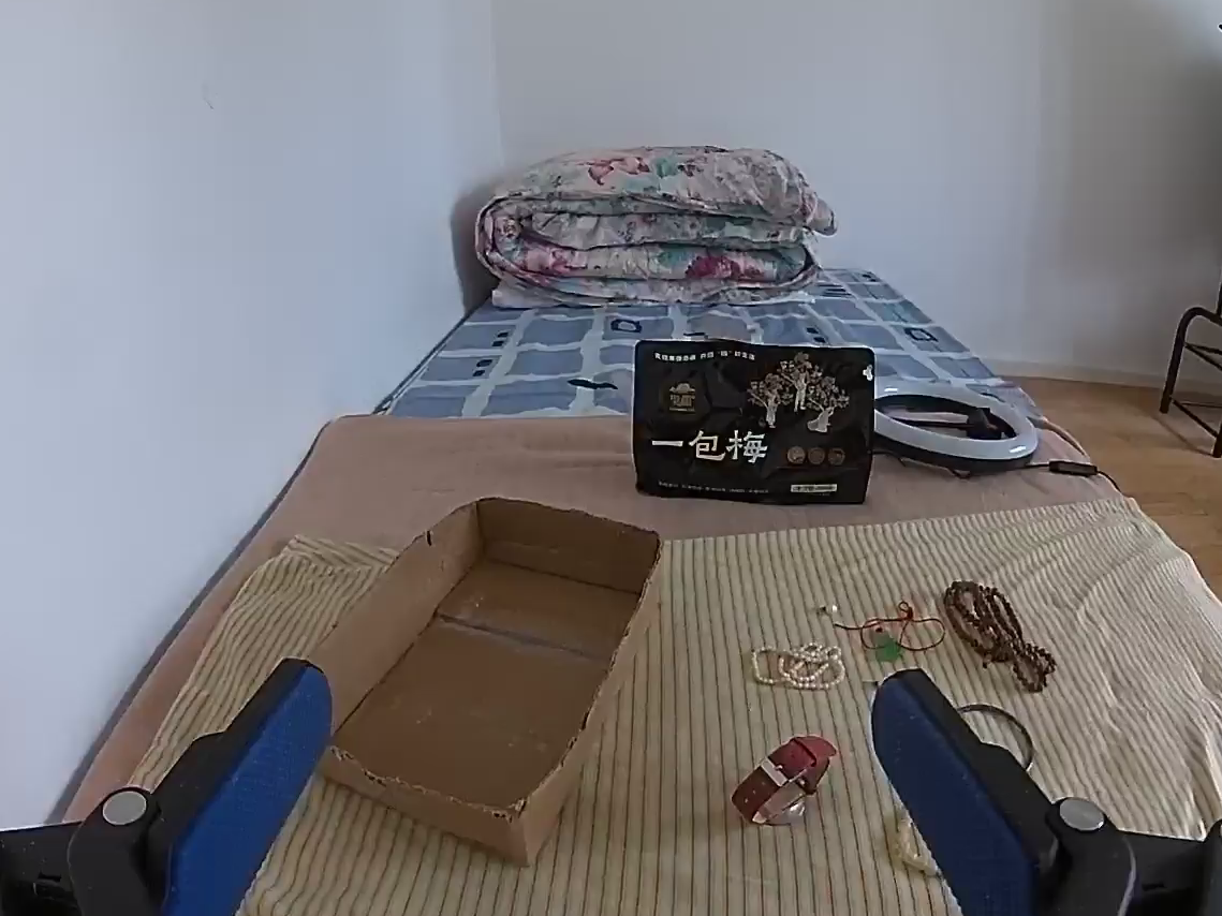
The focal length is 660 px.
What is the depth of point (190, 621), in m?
0.490
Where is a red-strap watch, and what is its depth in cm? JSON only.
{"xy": [792, 771], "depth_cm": 30.8}
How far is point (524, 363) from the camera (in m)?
1.067
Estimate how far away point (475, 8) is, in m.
1.289
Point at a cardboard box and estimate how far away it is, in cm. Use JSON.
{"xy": [475, 669], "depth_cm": 44.5}
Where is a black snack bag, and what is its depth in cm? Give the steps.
Location: (750, 423)
Edges: (634, 417), (872, 427)
Size in pixels = sqrt((872 - 634)^2 + (427 - 417)^2) = 238 px
True size ≈ 23.2 cm
Distance = focal length * true size / size in pixels = 660 * 23.2 / 238 = 64.3 cm
